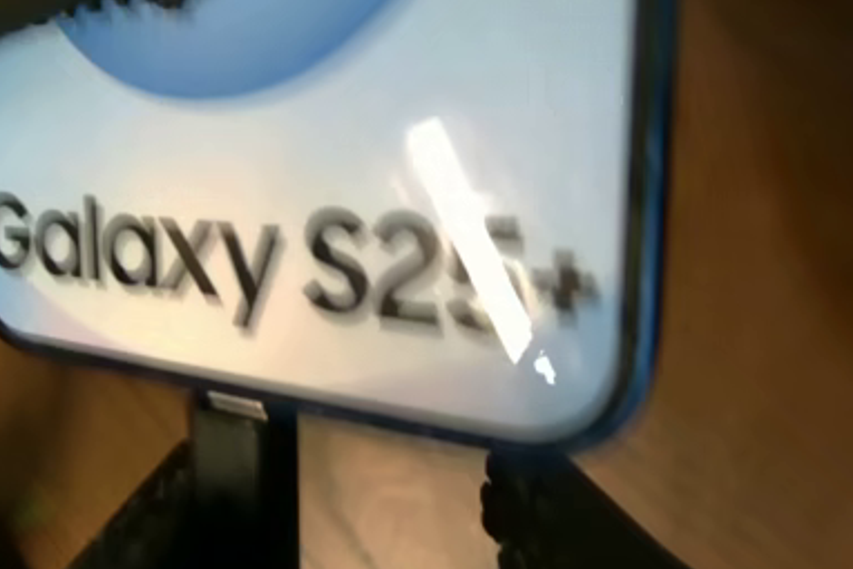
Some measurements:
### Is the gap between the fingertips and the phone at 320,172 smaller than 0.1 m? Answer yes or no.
yes

